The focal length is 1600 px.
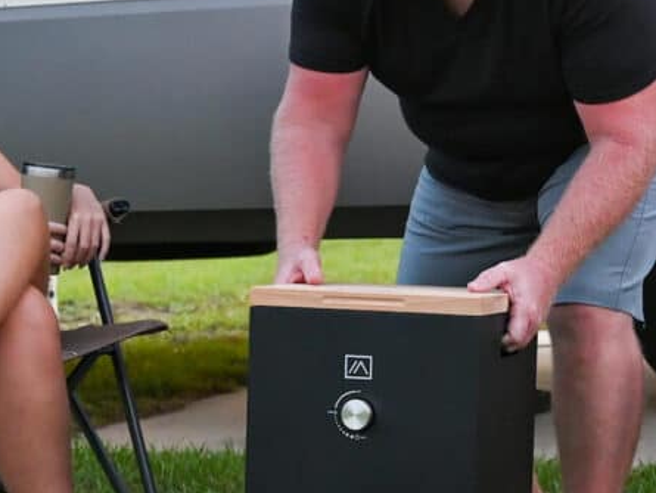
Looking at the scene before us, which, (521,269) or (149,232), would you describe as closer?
(521,269)

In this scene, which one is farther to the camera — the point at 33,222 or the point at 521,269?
the point at 33,222

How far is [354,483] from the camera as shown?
210cm

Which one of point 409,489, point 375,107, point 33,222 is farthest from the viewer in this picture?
point 375,107

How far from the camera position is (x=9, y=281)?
8.07 feet

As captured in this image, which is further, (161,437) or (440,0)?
(161,437)

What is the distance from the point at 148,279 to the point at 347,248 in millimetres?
1459

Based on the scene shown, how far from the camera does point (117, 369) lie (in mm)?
2790

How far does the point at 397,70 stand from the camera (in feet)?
7.75

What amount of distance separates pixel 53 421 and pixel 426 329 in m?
0.72

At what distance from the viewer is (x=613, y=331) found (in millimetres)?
2353

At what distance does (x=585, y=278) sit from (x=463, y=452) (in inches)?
16.8

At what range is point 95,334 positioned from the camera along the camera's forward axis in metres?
2.75

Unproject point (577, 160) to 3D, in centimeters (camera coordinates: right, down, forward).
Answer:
(38, -13, 240)

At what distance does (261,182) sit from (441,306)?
216 centimetres

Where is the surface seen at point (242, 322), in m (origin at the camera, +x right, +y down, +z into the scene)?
(-0.35, 0.31, 6.57)

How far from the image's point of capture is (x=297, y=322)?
211 centimetres

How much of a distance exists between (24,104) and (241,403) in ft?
3.41

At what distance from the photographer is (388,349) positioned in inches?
80.8

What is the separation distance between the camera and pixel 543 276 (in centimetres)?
213

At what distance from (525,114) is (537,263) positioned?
0.31m

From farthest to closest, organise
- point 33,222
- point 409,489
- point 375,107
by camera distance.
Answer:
1. point 375,107
2. point 33,222
3. point 409,489

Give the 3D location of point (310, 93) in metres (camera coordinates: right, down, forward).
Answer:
(-0.03, -0.23, 2.43)
